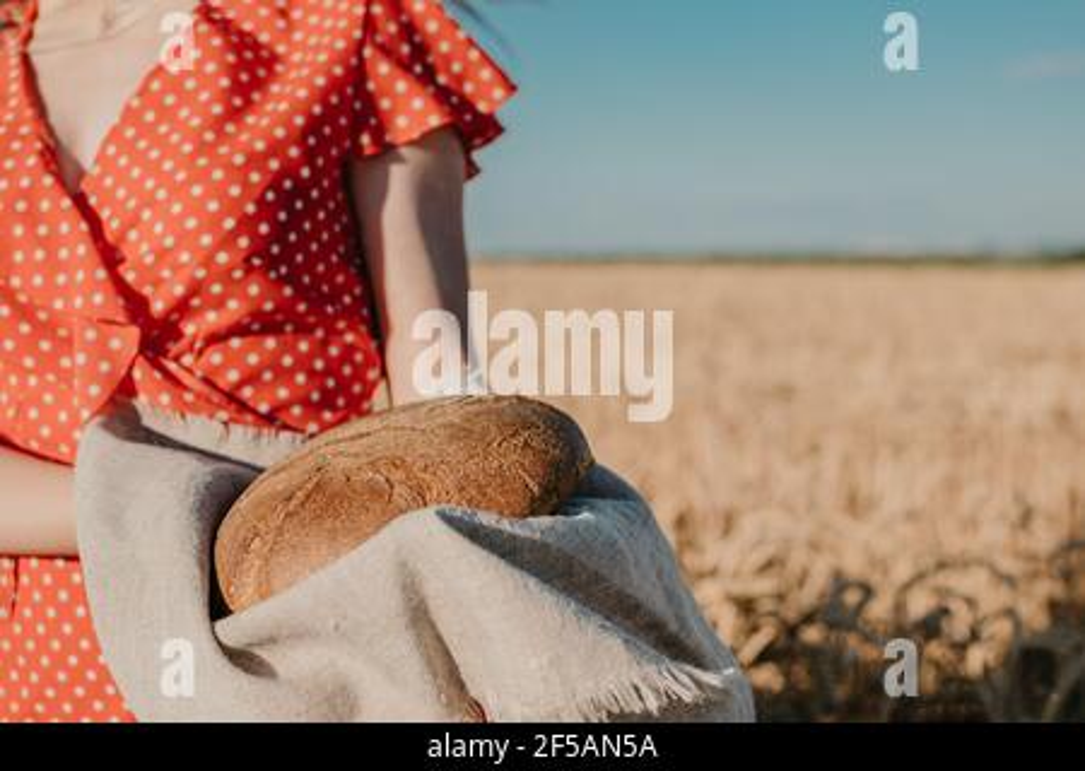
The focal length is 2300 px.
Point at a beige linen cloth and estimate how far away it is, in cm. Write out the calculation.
Position in the image: (384, 603)
Opposite edges: (80, 550), (731, 656)
Size in pixels = √((731 − 80)² + (656 − 550)²) = 660 px
Real size ≈ 40.3 cm
Depth = focal length × real size / size in pixels = 2300 × 40.3 / 660 = 140.4 cm
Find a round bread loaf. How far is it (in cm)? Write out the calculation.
Position in the image: (394, 483)
Opposite edges: (215, 545), (572, 425)
Size in pixels = √((572 − 215)² + (545 − 425)²) = 377 px
Real size ≈ 23.5 cm
Depth = focal length × real size / size in pixels = 2300 × 23.5 / 377 = 143.4 cm
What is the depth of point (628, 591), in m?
1.445
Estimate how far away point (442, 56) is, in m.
1.827
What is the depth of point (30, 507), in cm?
164.7
